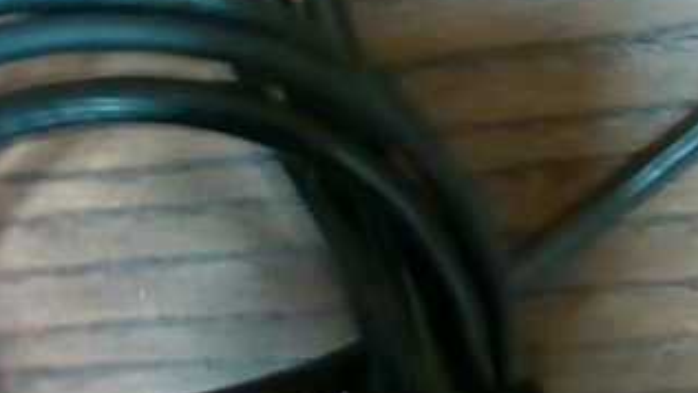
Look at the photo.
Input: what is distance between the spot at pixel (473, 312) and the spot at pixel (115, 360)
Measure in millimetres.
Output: about 56 mm
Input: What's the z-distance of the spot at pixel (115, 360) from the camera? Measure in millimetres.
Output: about 115 mm
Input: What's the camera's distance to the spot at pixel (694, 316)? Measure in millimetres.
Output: about 97 mm
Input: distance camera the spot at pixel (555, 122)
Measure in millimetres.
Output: about 95 mm
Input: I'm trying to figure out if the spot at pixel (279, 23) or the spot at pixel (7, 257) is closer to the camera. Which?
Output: the spot at pixel (279, 23)
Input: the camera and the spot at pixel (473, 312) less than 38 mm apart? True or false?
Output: false
